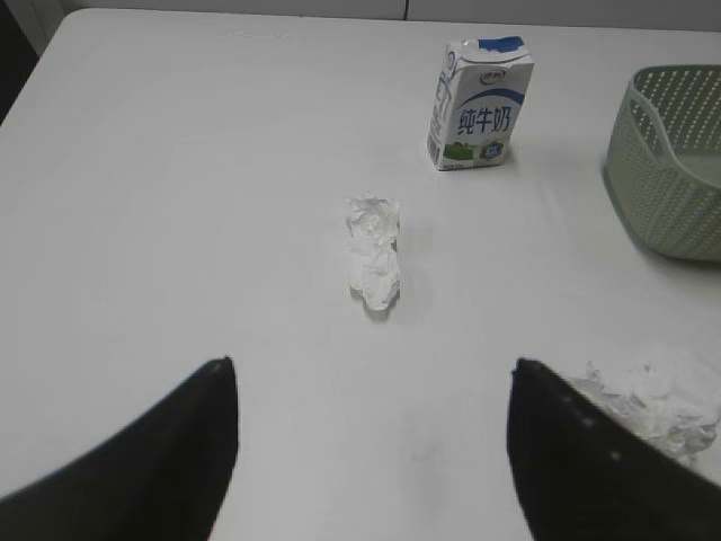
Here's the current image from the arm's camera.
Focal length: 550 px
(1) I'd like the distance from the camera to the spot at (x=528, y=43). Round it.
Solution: Around 66 cm
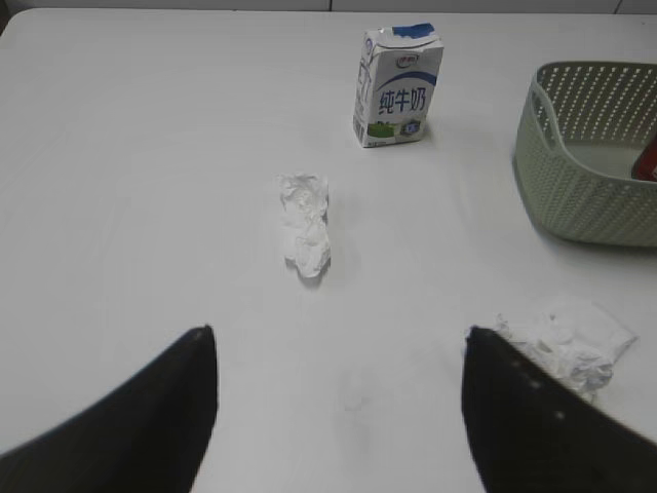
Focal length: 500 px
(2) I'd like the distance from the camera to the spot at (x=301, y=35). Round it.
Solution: Around 65 cm
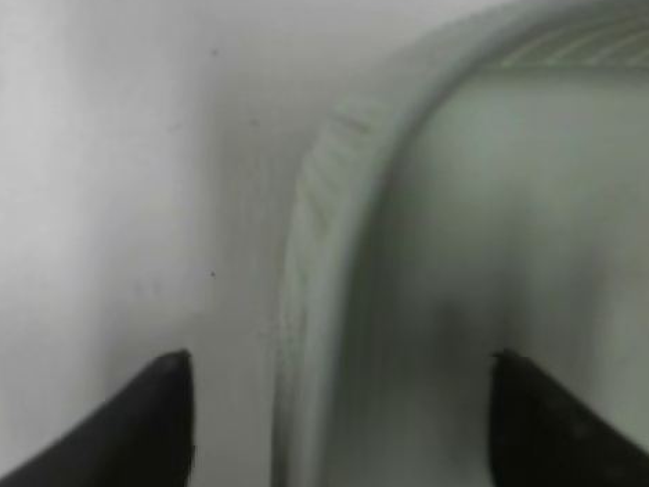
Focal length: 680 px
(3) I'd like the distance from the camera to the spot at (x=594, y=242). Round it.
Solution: Around 18 cm
